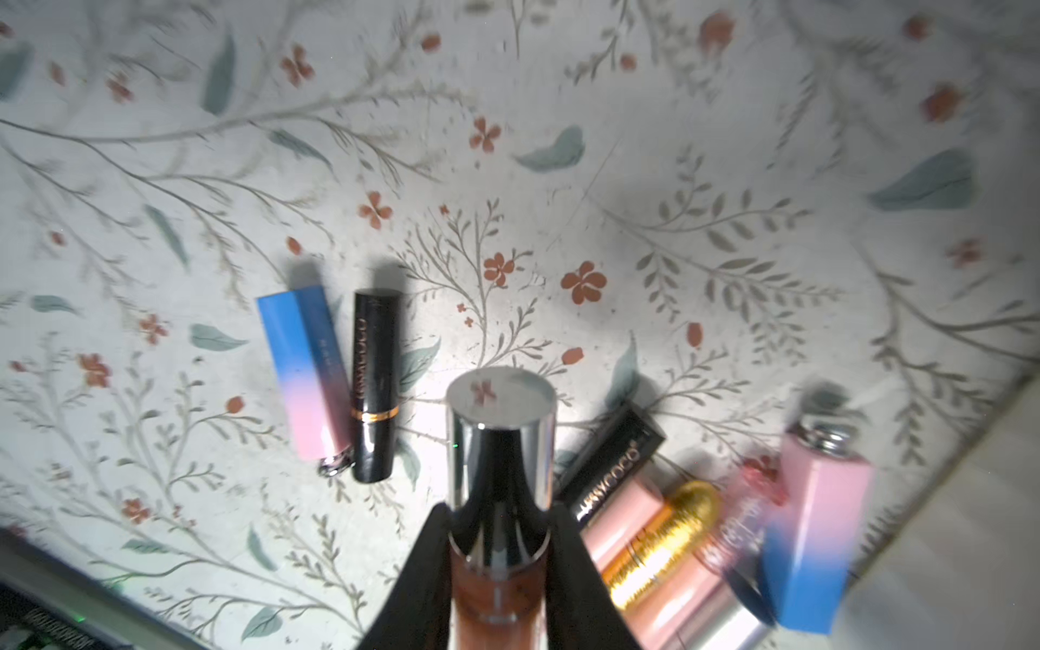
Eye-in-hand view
### A gripper sweeps horizontally across the image from the left edge to the right edge. Which does it pass first, the lipstick tube at (377, 303) or the pink gloss tube at (637, 502)?
(A) the lipstick tube (B) the pink gloss tube
A

### Which direction, left or right, should a viewer glance to move from the pink gloss tube at (637, 502) over to the lipstick tube at (377, 303) in this picture?
(A) right (B) left
B

